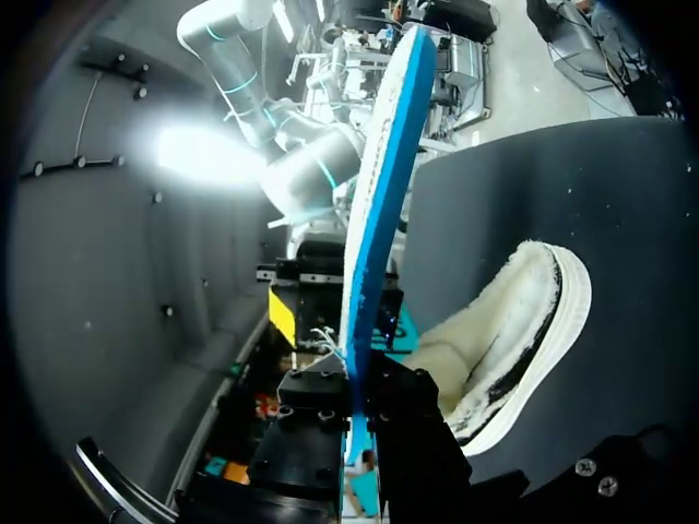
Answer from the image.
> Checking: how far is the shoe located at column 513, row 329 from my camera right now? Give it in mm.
I'd estimate 180 mm.
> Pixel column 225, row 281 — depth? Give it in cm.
About 386 cm.
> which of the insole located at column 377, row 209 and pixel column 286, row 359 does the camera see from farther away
That would be pixel column 286, row 359.
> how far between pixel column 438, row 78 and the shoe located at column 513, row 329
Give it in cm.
I'd say 230 cm.
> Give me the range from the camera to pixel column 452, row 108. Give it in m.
Estimated at 1.61 m.
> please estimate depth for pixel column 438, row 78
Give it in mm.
Approximately 1475 mm.
